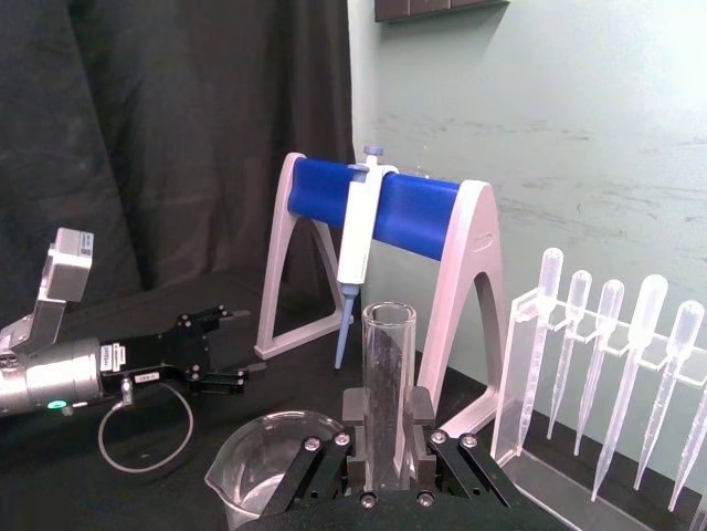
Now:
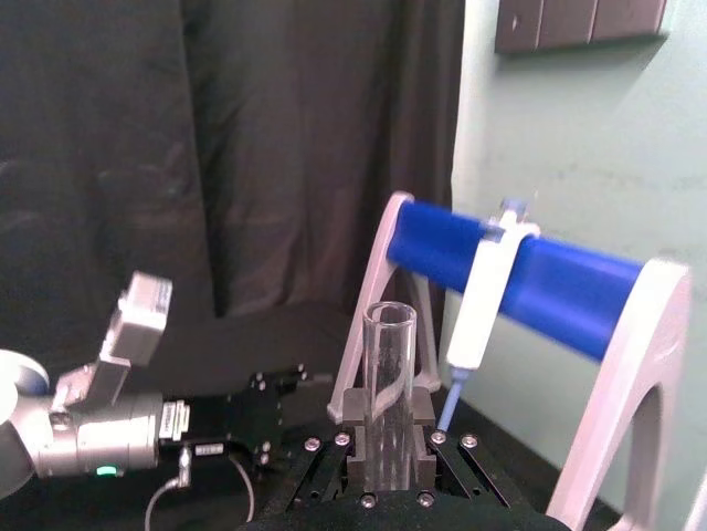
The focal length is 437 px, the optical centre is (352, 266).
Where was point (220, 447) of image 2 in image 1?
[156, 374]
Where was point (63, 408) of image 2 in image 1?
[9, 351]
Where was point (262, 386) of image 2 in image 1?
[188, 324]
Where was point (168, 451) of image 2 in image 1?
[110, 382]
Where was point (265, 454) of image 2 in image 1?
[196, 372]
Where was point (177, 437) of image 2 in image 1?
[116, 369]
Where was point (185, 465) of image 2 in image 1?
[127, 390]
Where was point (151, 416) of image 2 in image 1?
[91, 355]
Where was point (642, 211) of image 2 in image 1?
[506, 154]
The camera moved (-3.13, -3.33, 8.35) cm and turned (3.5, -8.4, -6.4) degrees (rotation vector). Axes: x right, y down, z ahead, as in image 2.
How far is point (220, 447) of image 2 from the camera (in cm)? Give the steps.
In image 1: (156, 374)
Lens distortion: small
Corrected for the turn = (156, 374) rotated by (-3.5, 8.4, 6.4) degrees = (215, 378)
Parallax in y = 378 - 447 = -69 px
Pixels from centre = 378 - 266 = 112 px
Depth = (focal length * move down - pixels from centre * move ahead) / parallax = (437 * (-3.33) - 112 * 8.35) / (-69) = (-1455.21 - 935.2) / (-69) = -2390.41 / (-69) = 34.6 cm
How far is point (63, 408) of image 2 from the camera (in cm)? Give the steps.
In image 1: (9, 351)
Lens distortion: small
Corrected for the turn = (9, 351) rotated by (-3.5, 8.4, 6.4) degrees = (92, 337)
Parallax in y = 337 - 408 = -71 px
Pixels from centre = 337 - 266 = 71 px
Depth = (focal length * move down - pixels from centre * move ahead) / parallax = (437 * (-3.33) - 71 * 8.35) / (-71) = (-1455.21 - 592.85) / (-71) = -2048.06 / (-71) = 28.8 cm
